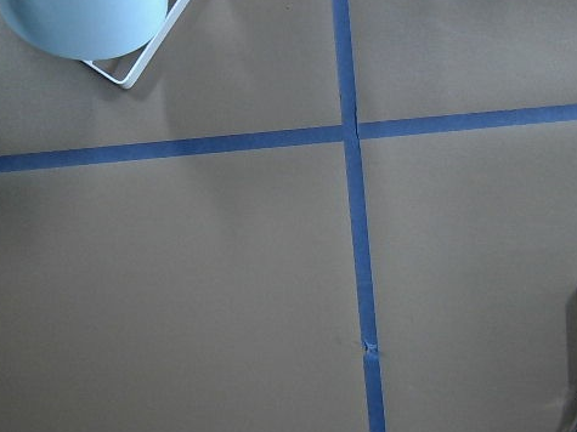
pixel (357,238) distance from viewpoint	35 cm
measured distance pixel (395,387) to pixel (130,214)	19 cm
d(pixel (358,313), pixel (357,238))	5 cm
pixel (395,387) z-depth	35 cm
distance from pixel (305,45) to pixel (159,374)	22 cm
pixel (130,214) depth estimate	34 cm
